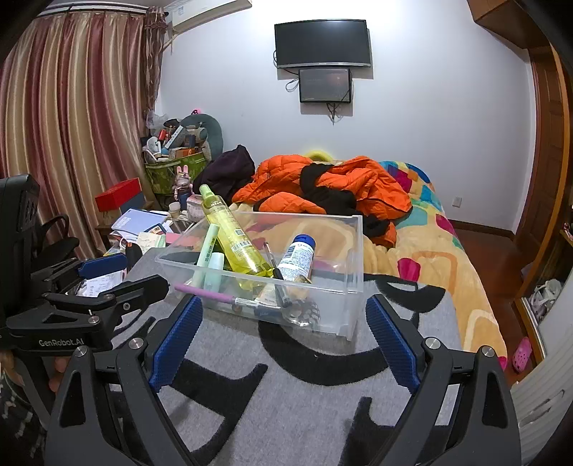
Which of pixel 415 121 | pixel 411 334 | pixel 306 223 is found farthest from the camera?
pixel 415 121

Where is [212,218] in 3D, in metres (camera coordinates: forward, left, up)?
(0.347, 0.114, 0.032)

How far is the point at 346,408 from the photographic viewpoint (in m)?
0.15

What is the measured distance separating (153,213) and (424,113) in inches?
77.37

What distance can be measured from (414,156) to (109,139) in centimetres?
251.5

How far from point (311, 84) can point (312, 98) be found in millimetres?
115

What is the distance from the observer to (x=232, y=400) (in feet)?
0.56

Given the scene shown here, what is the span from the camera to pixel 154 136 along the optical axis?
176.8cm

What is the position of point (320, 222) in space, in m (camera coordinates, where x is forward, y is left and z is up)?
(0.333, -0.058, 0.023)

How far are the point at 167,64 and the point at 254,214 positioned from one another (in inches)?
95.72

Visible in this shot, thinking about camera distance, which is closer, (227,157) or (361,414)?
(361,414)

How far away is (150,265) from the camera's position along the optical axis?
0.38m

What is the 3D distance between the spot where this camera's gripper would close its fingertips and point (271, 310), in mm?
116

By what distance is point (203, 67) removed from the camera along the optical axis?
1529 millimetres

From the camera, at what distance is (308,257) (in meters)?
0.31

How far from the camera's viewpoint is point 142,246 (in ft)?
2.49

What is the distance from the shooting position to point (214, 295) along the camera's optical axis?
257mm

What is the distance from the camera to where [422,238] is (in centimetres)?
59.6

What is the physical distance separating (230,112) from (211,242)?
1.86 metres

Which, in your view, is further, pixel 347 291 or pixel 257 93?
pixel 257 93

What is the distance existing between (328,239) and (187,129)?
1941mm

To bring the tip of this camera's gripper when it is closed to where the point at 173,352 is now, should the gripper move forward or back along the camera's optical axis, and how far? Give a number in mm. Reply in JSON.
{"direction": "back", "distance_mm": 60}

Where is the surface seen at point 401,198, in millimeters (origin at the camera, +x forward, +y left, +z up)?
(759, -459, 152)

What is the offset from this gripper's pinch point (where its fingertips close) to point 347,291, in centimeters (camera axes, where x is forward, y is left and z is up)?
(5.8, -5.7, -1.1)

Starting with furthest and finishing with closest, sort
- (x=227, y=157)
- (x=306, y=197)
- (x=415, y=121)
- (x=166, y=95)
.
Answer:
(x=166, y=95) > (x=415, y=121) > (x=227, y=157) > (x=306, y=197)

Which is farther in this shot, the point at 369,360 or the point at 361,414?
the point at 369,360

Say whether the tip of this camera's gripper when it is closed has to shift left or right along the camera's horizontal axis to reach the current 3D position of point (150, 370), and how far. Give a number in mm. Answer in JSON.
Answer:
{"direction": "left", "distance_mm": 45}
